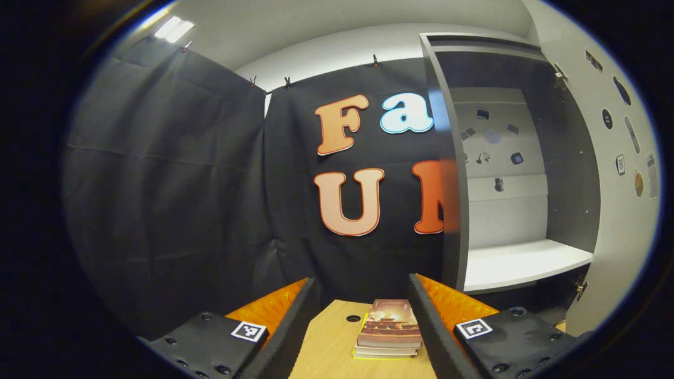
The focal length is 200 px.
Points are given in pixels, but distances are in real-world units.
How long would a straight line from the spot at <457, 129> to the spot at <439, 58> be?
27.1 cm
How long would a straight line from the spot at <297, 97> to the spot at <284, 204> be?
68.1 cm
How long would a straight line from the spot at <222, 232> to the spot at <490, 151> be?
104.7 cm
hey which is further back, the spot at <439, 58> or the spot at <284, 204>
the spot at <284, 204>
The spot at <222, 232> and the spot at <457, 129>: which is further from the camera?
the spot at <222, 232>
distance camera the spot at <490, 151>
48.7 cm
